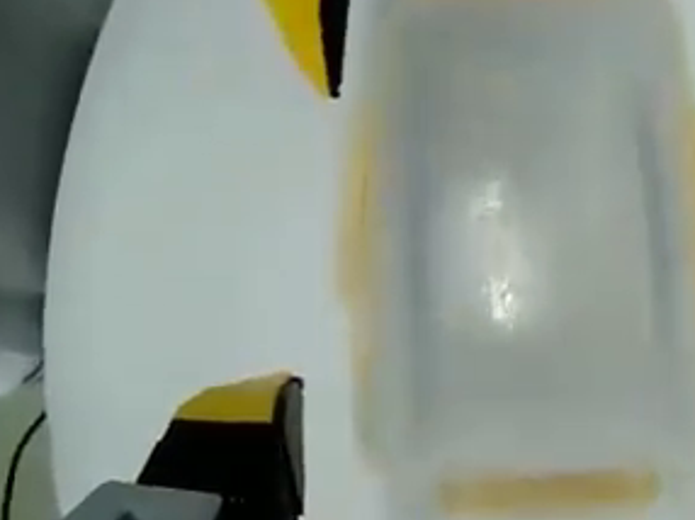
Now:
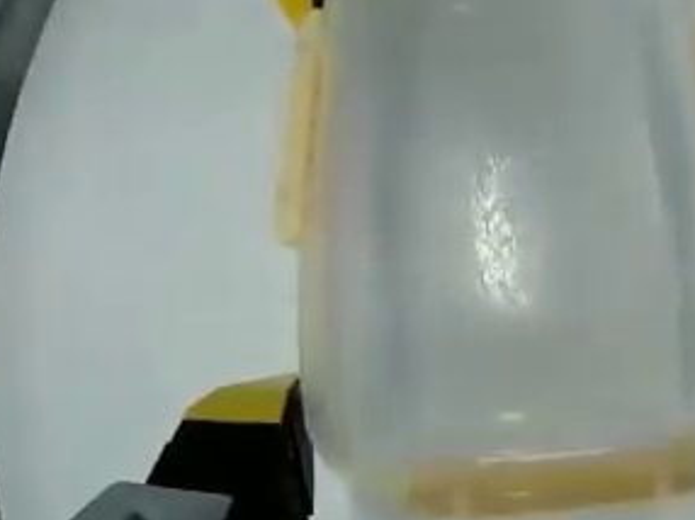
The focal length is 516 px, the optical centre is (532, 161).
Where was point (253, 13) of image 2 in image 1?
out of view
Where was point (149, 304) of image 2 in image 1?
[266, 76]
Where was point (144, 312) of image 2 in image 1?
[260, 81]
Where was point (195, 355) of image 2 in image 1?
[305, 101]
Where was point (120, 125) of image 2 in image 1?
out of view
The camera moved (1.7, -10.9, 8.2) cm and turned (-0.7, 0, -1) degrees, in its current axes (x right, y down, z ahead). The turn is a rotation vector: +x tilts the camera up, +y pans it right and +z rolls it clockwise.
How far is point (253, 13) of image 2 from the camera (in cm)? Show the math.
In image 1: out of view, so can't triangulate
Estimated depth ~ 21.1 cm
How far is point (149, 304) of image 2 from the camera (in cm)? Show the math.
In image 1: (266, 76)
Lens distortion: too large to triangulate
Estimated depth ~ 16.3 cm
